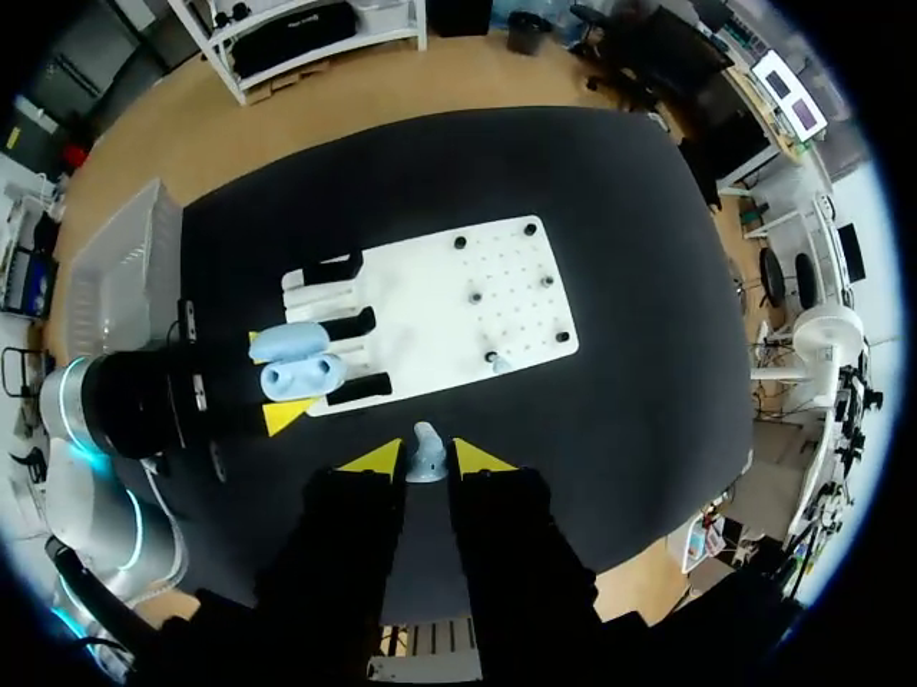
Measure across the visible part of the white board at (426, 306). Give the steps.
Real span ~ 15.9 cm
Opposite edges: (410, 239), (446, 388)
Span in the image = sqrt((446 - 410)**2 + (388 - 239)**2) = 153 px
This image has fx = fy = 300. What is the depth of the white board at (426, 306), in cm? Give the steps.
Distance from the camera = focal length * real span / span in the image = 300 * 15.9 / 153 = 31.2 cm
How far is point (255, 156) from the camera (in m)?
1.118
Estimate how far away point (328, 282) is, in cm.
28.8
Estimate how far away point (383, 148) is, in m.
0.327
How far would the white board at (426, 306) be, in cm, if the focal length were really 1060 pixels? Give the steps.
Distance from the camera = focal length * real span / span in the image = 1060 * 15.9 / 153 = 110.2 cm
